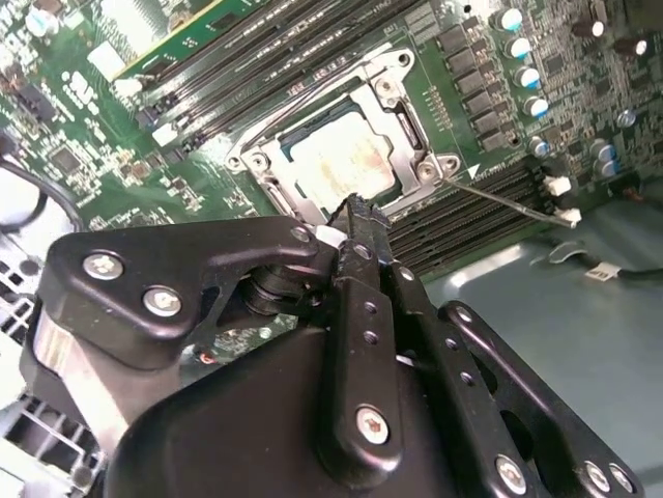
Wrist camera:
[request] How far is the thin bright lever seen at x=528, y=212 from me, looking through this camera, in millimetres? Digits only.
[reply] 214
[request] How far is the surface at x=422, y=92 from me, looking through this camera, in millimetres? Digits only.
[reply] 190
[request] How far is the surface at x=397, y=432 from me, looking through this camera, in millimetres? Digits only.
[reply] 64
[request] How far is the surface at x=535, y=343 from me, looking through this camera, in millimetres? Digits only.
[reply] 184
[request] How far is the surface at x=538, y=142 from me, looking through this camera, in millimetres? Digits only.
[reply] 197
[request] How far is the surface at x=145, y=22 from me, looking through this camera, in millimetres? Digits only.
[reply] 175
